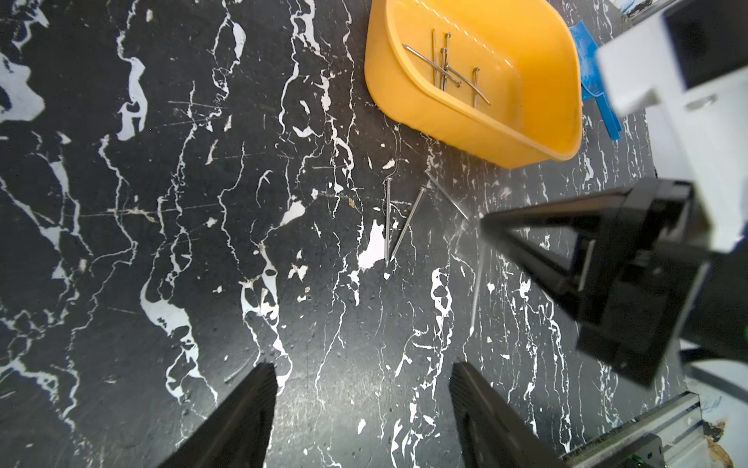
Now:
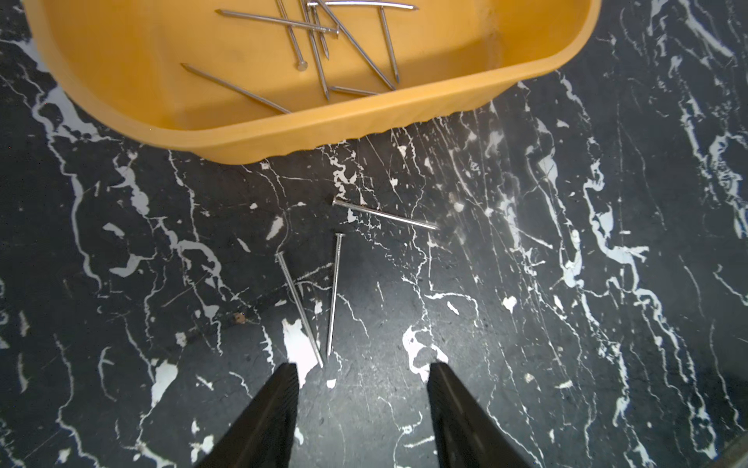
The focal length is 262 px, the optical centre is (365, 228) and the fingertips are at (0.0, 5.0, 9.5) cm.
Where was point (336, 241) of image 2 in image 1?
[419, 193]
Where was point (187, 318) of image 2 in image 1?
[323, 183]
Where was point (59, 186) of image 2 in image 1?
[286, 63]
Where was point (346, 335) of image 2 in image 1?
[404, 251]
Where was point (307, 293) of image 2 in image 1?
[392, 212]
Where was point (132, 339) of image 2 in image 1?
[287, 175]
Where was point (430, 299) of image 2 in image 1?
[453, 258]
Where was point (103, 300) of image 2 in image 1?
[281, 141]
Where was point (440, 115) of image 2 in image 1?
[488, 159]
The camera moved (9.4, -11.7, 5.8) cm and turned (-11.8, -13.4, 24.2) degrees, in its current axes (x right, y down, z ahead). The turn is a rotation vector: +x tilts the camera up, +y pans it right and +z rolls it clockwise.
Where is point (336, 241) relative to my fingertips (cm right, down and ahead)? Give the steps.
Match in image 1: (419, 193)
Lens distortion: small
With the camera's turn undone = (419, 193) rotated by (11.8, 13.4, -24.2) degrees = (456, 96)
Disparity in y = 96 − 241 = -145 px
Pixels from centre = 96 − 228 = -132 px
Depth = (focal length × move down − pixels from centre × move ahead) / disparity = (262 × (-11.7) − (-132) × 5.8) / (-145) = (-3065.4 − (-765.6)) / (-145) = -2299.8 / (-145) = 15.9 cm
Right of the camera = (x − centre x) × depth / focal length = (336 − 365) × 15.9 / 262 = -1.8 cm
Down from the camera = (y − centre y) × depth / focal length = (241 − 228) × 15.9 / 262 = 0.8 cm
Offset = (right, down, depth) − fingertips = (-1.8, 0.8, 15.9) − (0.0, 5.0, 9.5) = (-1.8, -4.2, 6.4) cm
Is that point where the fingertips would close? no
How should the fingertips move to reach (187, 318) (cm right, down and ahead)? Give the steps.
Match in image 1: (323, 183)
Lens distortion: small
With the camera's turn undone = (323, 183) rotated by (11.8, 13.4, -24.2) degrees = (356, 137)
Disparity in y = 137 − 318 = -181 px
Pixels from centre = 137 − 228 = -91 px
Depth = (focal length × move down − pixels from centre × move ahead) / disparity = (262 × (-11.7) − (-91) × 5.8) / (-181) = (-3065.4 − (-527.8)) / (-181) = -2537.6 / (-181) = 14.0 cm
Right of the camera ≈ -9.5 cm
Down from the camera ≈ 4.5 cm
Offset = (right, down, depth) − fingertips = (-9.5, 4.5, 14.0) − (0.0, 5.0, 9.5) = (-9.5, -0.5, 4.5) cm
Is that point where the fingertips would close? no
